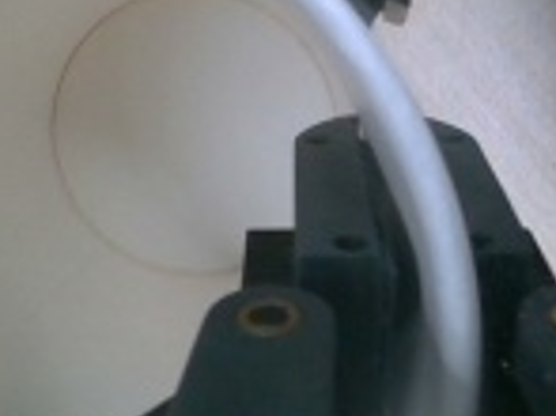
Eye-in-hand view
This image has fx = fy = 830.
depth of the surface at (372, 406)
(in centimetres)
That's 7.2 centimetres.
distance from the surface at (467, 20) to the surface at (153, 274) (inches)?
approx 3.6 inches
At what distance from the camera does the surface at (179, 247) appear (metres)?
Somewhere near 0.180 metres.
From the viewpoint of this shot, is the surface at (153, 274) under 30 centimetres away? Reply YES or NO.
YES
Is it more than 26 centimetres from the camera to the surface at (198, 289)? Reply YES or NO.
NO
